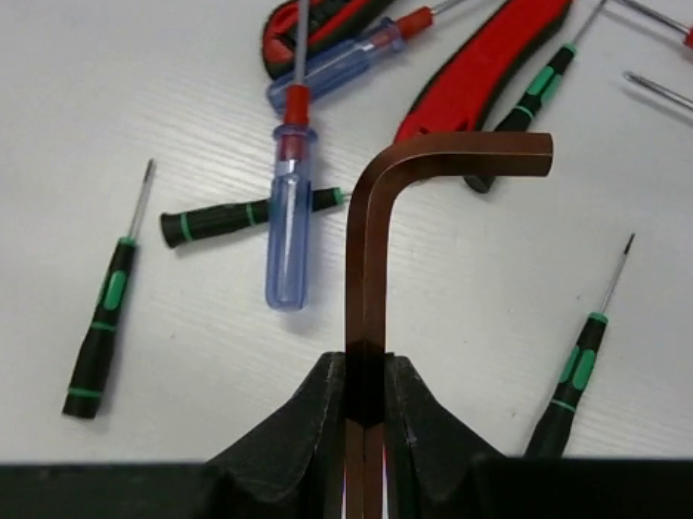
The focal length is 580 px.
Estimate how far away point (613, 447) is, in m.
0.283
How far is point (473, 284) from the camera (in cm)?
30.4
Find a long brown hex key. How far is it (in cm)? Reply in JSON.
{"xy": [417, 158], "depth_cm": 13.0}
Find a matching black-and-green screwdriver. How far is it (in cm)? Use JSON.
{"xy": [92, 368], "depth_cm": 29.7}
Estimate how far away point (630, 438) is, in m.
0.283
